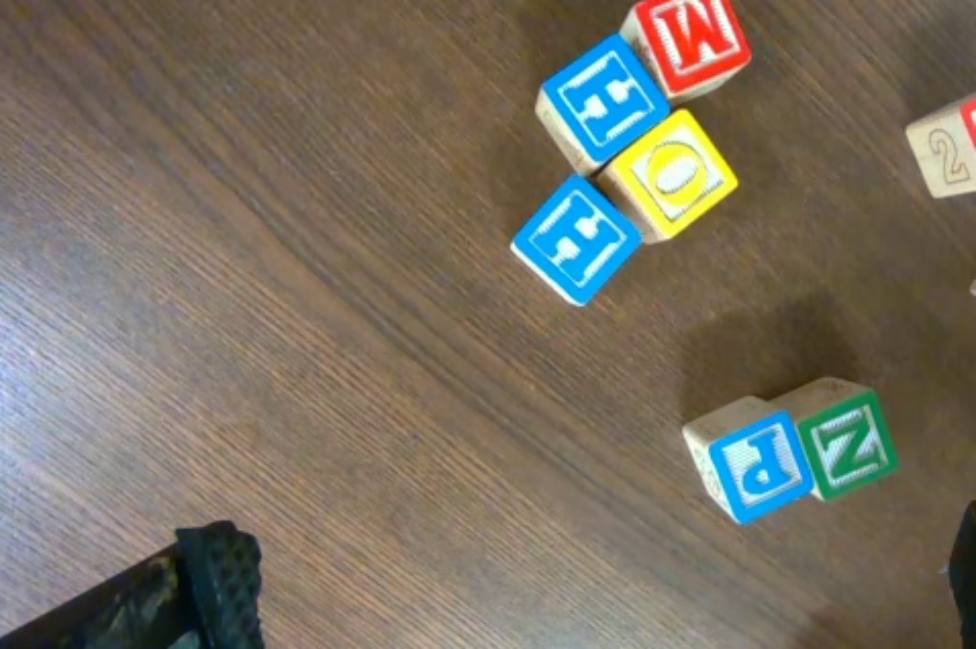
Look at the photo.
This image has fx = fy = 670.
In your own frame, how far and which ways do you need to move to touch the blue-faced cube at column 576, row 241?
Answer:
left 0.2 cm, up 0.4 cm, forward 12.4 cm
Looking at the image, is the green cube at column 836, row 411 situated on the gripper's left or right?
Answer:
right
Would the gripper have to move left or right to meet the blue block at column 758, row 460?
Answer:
right
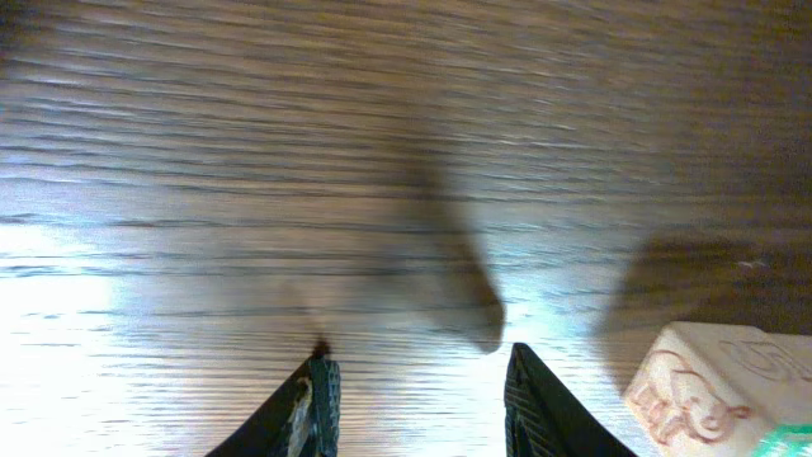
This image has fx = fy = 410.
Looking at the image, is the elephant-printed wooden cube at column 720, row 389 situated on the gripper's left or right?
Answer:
right
